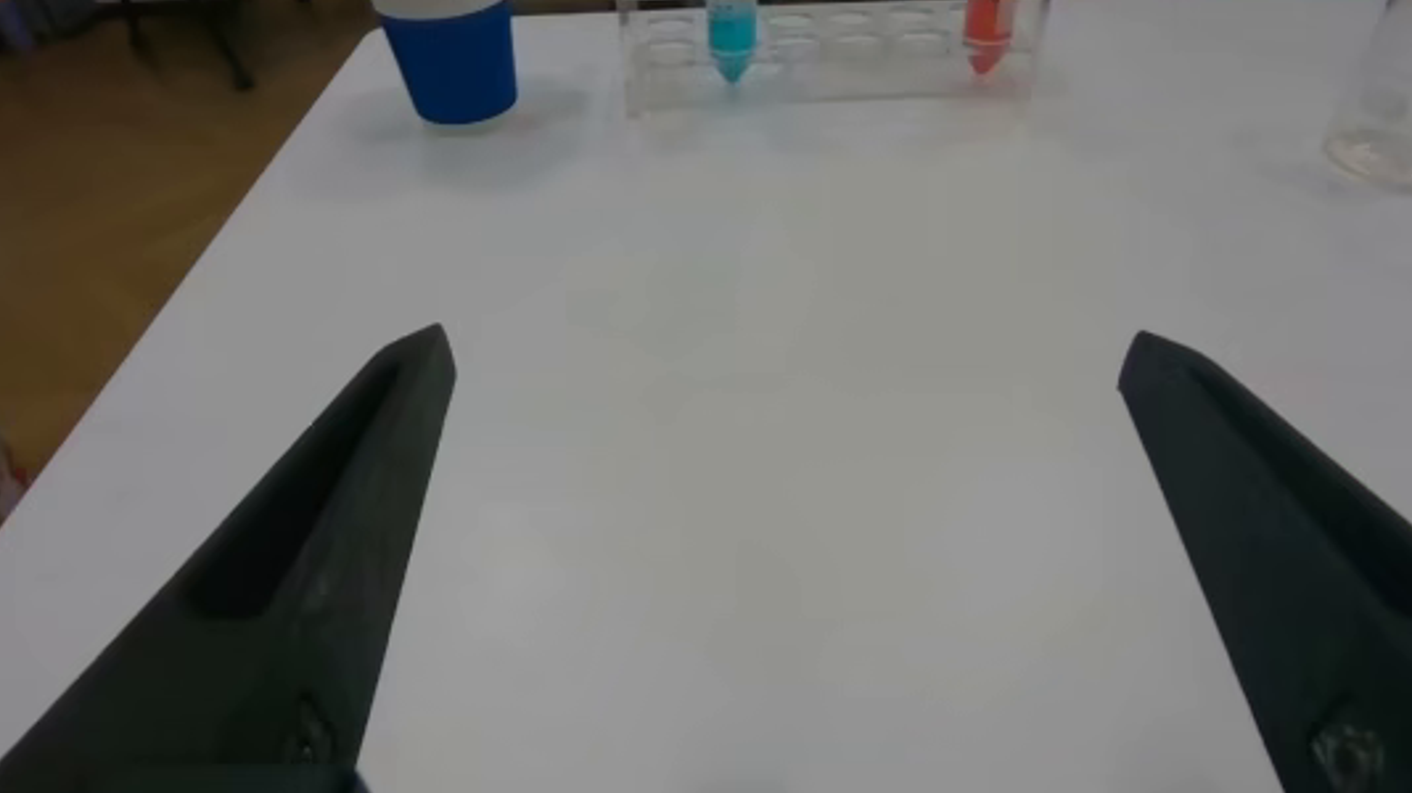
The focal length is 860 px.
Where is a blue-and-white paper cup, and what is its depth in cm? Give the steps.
Location: (456, 6)
Edges: (384, 31), (508, 22)
Apparent size = √((508 − 384)² + (31 − 22)²) = 124 px
Physical size ≈ 6.4 cm
Depth = focal length × physical size / apparent size = 860 × 6.4 / 124 = 44.4 cm
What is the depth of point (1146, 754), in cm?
22.4
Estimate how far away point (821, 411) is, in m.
0.319
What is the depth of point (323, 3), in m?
2.733
